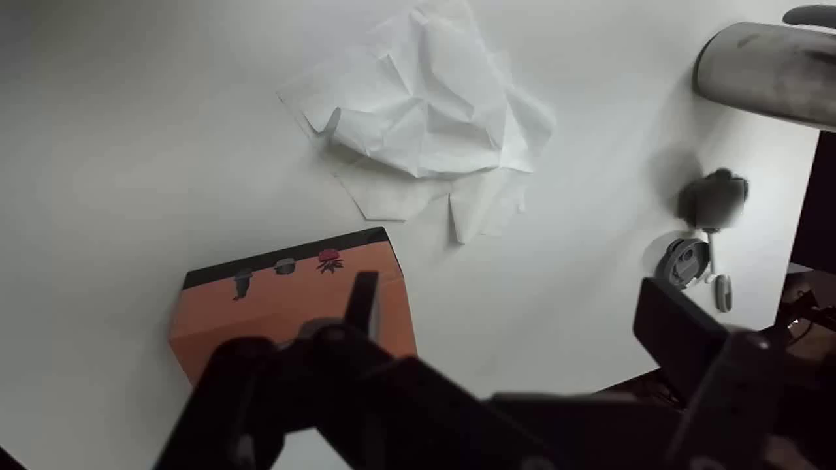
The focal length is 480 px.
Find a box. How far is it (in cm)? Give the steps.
Position in the image: (253, 296)
Opposite edges: (172, 320), (405, 289)
Size in pixels = sqrt((405 - 172)**2 + (320 - 289)**2) = 235 px
Physical size ~ 23.9 cm
Depth = focal length * physical size / size in pixels = 480 * 23.9 / 235 = 48.8 cm
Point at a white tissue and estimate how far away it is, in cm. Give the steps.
Position in the image: (413, 100)
Opposite edges: (347, 191), (509, 75)
Size in pixels = sqrt((509 - 347)**2 + (191 - 75)**2) = 199 px
Physical size ~ 22.8 cm
Depth = focal length * physical size / size in pixels = 480 * 22.8 / 199 = 55.0 cm
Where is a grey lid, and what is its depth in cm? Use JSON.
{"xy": [683, 263], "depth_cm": 75.6}
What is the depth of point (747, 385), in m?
0.092
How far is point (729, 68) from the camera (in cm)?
56.6
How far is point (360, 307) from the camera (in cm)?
13.1
